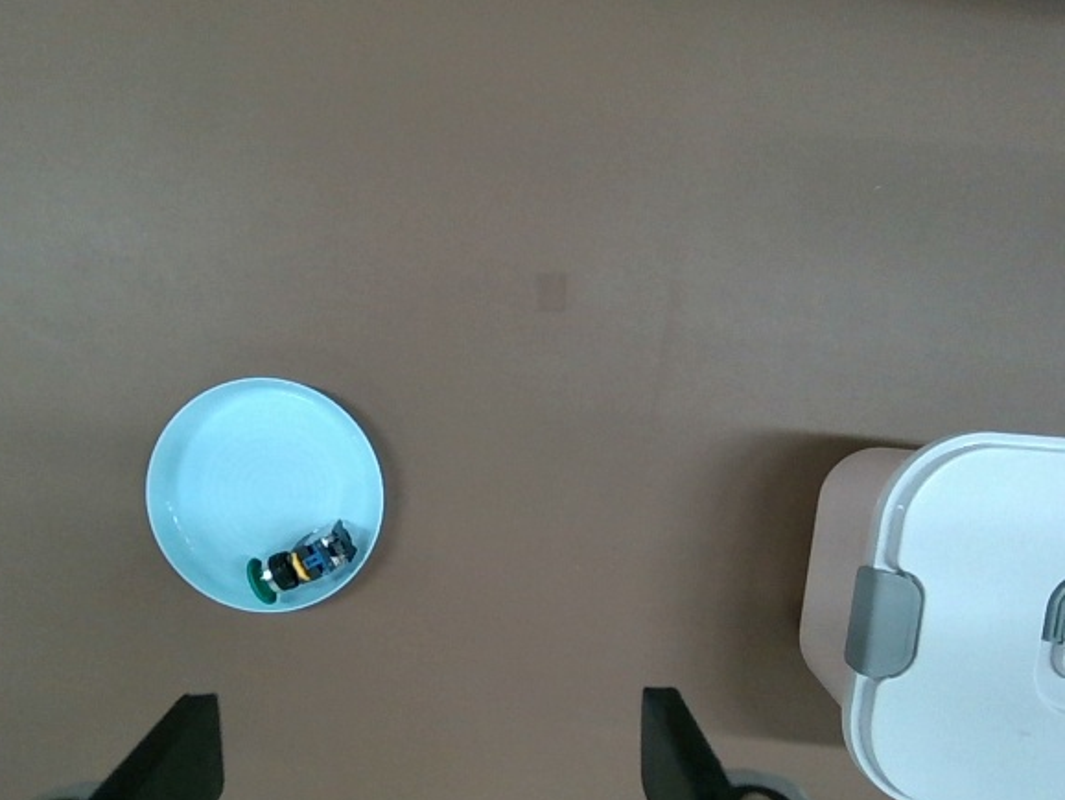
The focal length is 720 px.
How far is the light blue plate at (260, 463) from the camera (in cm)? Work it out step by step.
True span: about 18.5 cm
Edge pixels: (146, 494), (382, 494)
Apparent span = 382 - 146 = 236 px
Distance = focal length * true span / apparent span = 720 * 18.5 / 236 = 56.4 cm
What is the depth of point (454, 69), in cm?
53.9
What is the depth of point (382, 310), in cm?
55.7
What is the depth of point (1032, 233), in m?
0.549
